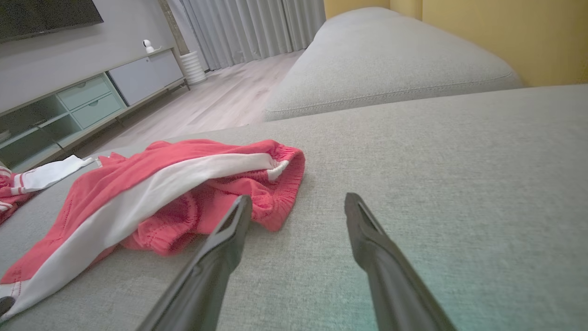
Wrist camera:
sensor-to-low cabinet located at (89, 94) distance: 1.8 metres.
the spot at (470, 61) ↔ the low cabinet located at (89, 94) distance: 2.4 metres.
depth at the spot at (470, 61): 0.5 metres.
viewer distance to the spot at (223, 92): 2.3 metres.
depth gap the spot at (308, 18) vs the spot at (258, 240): 3.0 metres.
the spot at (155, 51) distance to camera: 2.4 metres.
